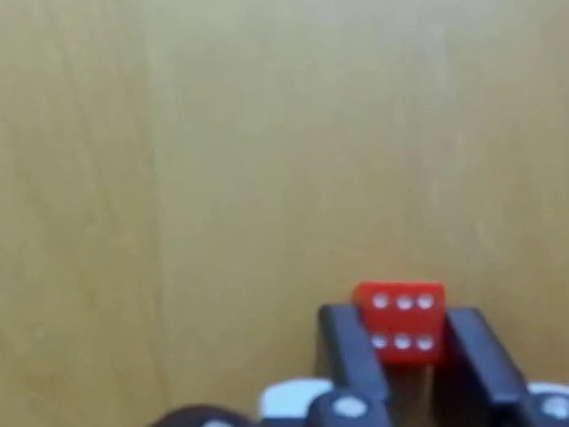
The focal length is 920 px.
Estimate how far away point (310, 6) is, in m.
0.19
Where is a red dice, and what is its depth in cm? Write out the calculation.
Location: (403, 323)
Edges: (398, 283), (398, 366)
Size in the image = 366 - 283 = 83 px
True size: about 1.6 cm
Distance from the camera = focal length * true size / size in the image = 920 * 1.6 / 83 = 17.7 cm
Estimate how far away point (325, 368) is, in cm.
15.5
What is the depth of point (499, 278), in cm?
17.9
